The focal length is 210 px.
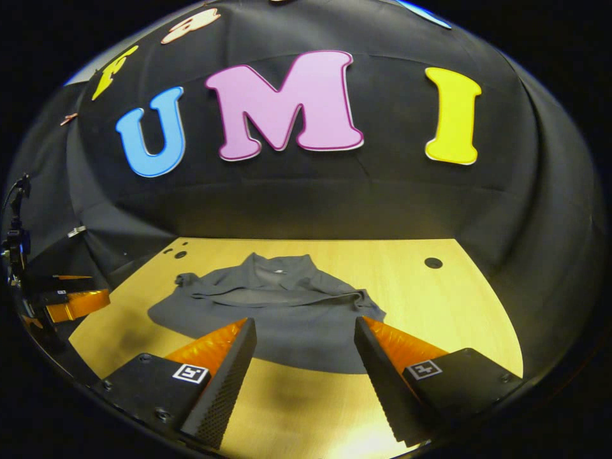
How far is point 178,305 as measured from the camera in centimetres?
39.3

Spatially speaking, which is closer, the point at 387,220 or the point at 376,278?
the point at 376,278

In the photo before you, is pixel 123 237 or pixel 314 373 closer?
pixel 314 373

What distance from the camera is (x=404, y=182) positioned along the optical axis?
466 millimetres

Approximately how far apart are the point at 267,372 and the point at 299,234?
1.518 feet

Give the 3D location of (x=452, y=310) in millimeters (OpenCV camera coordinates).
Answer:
(300, 183, 306)

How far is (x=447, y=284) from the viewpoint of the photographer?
380 millimetres

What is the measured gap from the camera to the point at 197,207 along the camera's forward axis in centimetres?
61.9

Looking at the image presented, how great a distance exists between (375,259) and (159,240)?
33.46 inches

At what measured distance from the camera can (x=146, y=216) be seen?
2.253 ft

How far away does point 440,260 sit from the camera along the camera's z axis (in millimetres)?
467

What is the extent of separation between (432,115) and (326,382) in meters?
0.624

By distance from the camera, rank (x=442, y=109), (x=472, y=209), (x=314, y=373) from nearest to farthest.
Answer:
1. (x=314, y=373)
2. (x=442, y=109)
3. (x=472, y=209)

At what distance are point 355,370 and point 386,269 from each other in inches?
11.71

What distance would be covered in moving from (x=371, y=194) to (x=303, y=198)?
18.1 centimetres

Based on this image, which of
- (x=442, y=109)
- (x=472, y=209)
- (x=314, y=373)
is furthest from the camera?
(x=472, y=209)

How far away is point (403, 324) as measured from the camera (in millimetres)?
313

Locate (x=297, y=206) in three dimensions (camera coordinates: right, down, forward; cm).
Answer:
(-2.4, -7.4, 56.7)

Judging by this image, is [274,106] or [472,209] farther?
[472,209]

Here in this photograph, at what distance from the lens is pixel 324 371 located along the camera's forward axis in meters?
0.245

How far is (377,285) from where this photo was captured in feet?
1.412

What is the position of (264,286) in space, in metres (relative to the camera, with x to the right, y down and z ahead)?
(-0.100, 0.158, 0.476)

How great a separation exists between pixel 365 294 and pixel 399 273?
13.8 cm
